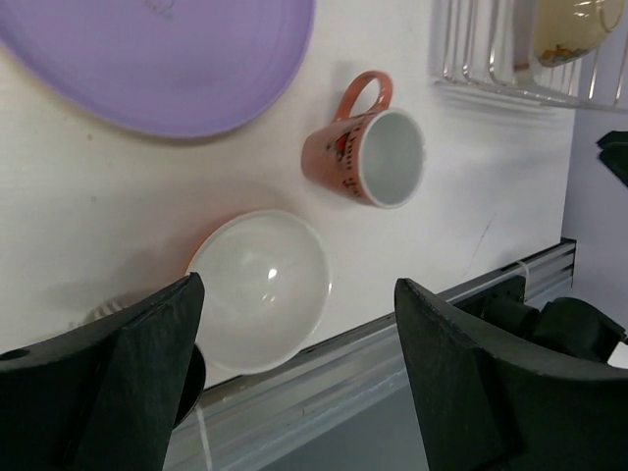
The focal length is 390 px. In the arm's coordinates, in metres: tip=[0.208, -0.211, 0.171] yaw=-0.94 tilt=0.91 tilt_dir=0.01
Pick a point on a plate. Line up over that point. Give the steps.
Plate: pixel (160, 68)
Where the gripper would land: (171, 229)
Error right in the picture ≈ -0.006 m
Error up in the picture ≈ 0.105 m
Picture right, in the arm's axes = (cos(yaw), sin(yaw)) = (cos(-0.94), sin(-0.94)) = (0.590, -0.808)
Picture up, in the arm's axes = (-sin(yaw), cos(yaw)) = (0.808, 0.590)
Move = error right × picture right + error up × picture up = -0.006 × (0.590, -0.808) + 0.105 × (0.808, 0.590) = (0.081, 0.067) m
Goal = tip + move = (0.208, -0.211) + (0.081, 0.067) = (0.289, -0.144) m
Distance to move = √(0.081² + 0.067²) = 0.105 m
Lined up before moving (within 0.02 m)? 0.105 ≥ 0.02, so no
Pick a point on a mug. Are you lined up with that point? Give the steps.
Mug: pixel (374, 144)
Where the gripper would land: (171, 229)
Error right in the picture ≈ 0.153 m
Error up in the picture ≈ 0.063 m
Picture right, in the arm's axes = (cos(yaw), sin(yaw)) = (cos(-0.94), sin(-0.94)) = (0.590, -0.808)
Picture up, in the arm's axes = (-sin(yaw), cos(yaw)) = (0.808, 0.590)
Move = error right × picture right + error up × picture up = 0.153 × (0.590, -0.808) + 0.063 × (0.808, 0.590) = (0.141, -0.086) m
Goal = tip + move = (0.208, -0.211) + (0.141, -0.086) = (0.349, -0.297) m
Distance to move = √(0.141² + (-0.086)²) = 0.165 m
Lined up (within 0.02 m)? 0.165 ≥ 0.02, so no
